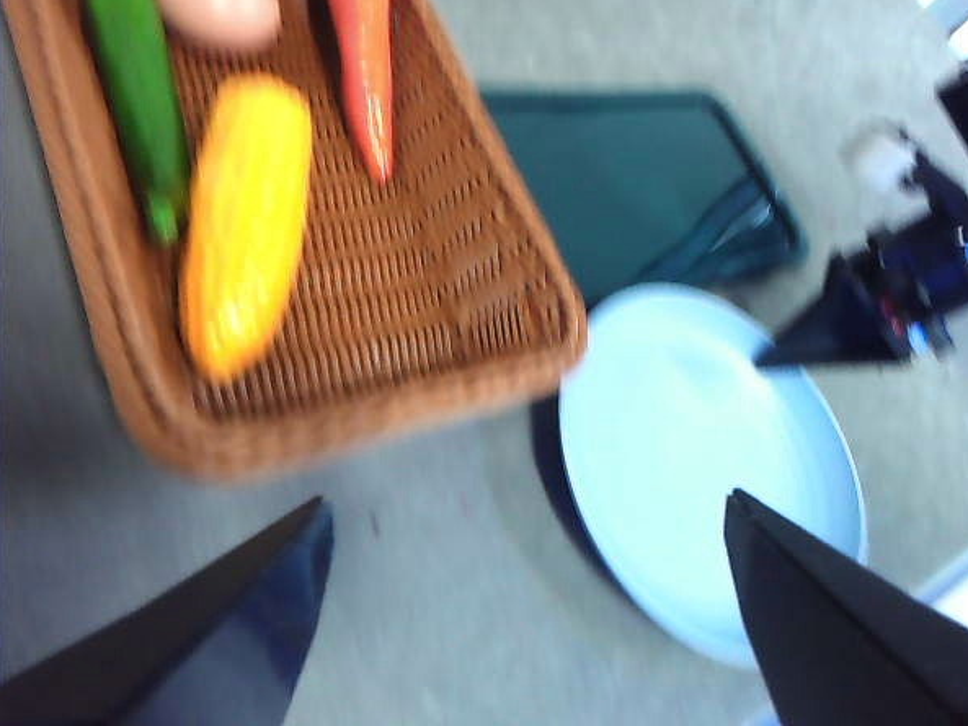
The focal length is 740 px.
Reaching the carrot @ (364, 41) means the fingers travel 8.8 centimetres left, 7.9 centimetres up and 31.1 centimetres forward.
Reaching the green pepper @ (136, 80) means the fingers travel 17.7 centimetres left, 6.1 centimetres up and 24.6 centimetres forward.
Reaching the orange-yellow corn @ (244, 221) means the fingers travel 11.7 centimetres left, 0.9 centimetres up and 19.4 centimetres forward.
Measured from the camera, the light blue plate @ (699, 451) is 42.7 centimetres away.
